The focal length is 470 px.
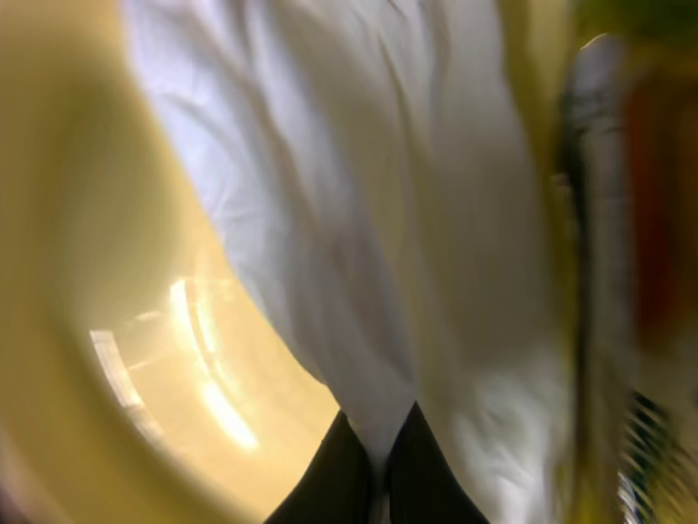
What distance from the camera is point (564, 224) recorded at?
9.6cm

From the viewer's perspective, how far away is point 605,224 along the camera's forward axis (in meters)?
0.091

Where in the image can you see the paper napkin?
(351,219)

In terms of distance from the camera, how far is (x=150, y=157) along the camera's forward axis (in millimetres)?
102

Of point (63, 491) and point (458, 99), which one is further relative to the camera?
point (63, 491)

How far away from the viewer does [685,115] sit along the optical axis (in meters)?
0.082

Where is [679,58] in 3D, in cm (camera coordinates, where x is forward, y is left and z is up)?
(8.1, -5.9, 3.6)

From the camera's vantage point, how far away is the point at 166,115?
9.7 centimetres

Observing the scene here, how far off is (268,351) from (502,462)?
0.060m

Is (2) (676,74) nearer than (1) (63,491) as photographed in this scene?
Yes

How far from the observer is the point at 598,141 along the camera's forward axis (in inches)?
3.41

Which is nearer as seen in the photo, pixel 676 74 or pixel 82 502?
pixel 676 74

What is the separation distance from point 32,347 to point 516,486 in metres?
0.116

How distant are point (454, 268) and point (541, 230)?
2.0 cm

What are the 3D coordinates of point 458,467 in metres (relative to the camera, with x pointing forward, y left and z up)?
(0.107, -0.025, -0.047)

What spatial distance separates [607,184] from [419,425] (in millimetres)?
58

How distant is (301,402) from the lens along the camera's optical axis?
11.2cm

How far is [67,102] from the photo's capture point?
98 millimetres
